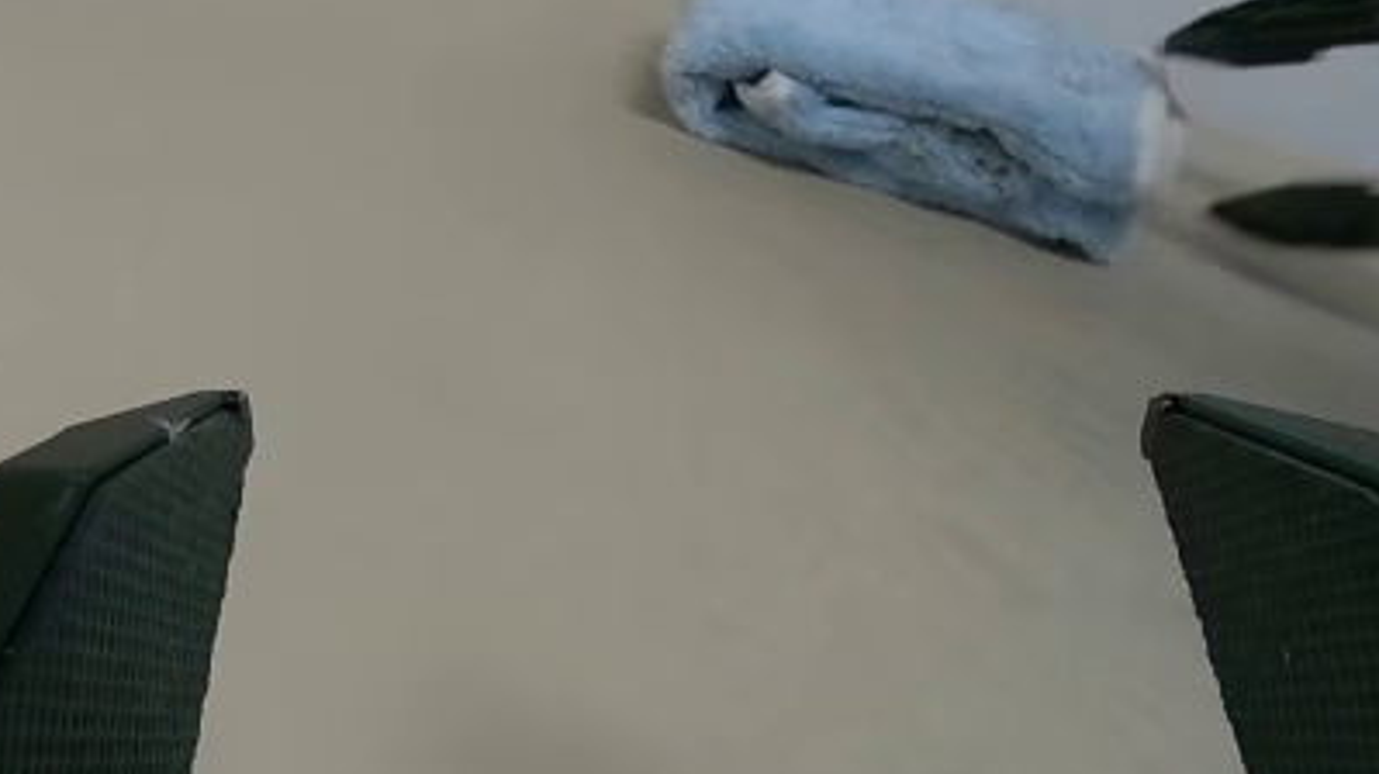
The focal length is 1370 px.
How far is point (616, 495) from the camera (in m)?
0.232
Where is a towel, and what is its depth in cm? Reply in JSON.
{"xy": [921, 95], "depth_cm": 40.7}
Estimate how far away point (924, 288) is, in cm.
35.1
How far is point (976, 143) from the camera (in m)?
0.412
